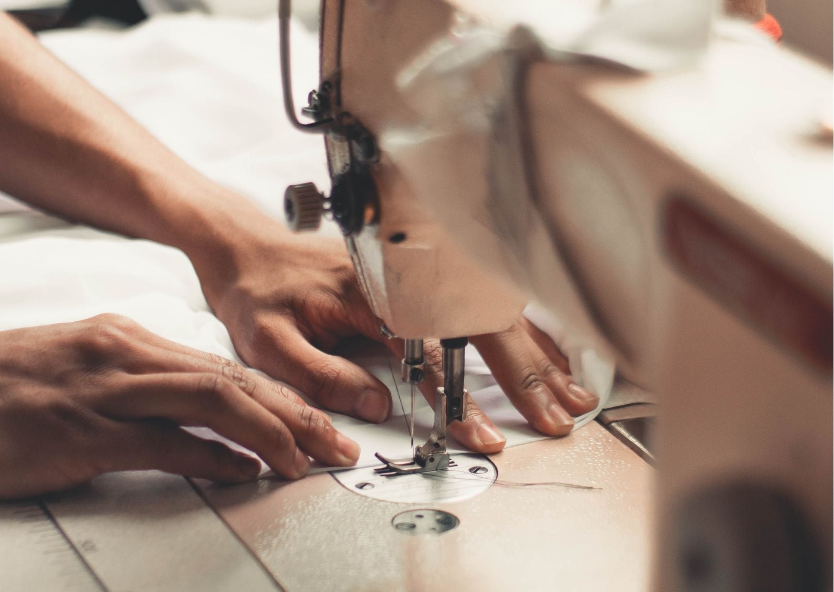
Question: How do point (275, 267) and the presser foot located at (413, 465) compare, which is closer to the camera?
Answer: the presser foot located at (413, 465)

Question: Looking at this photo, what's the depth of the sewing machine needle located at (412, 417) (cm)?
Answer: around 49.9 centimetres

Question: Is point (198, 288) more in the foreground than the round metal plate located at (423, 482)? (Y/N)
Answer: N

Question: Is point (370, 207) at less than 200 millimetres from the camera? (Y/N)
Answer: N

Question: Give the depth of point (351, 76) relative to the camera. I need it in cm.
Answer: around 44.3 centimetres

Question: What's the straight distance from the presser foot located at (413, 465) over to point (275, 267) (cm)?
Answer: around 12.4 centimetres

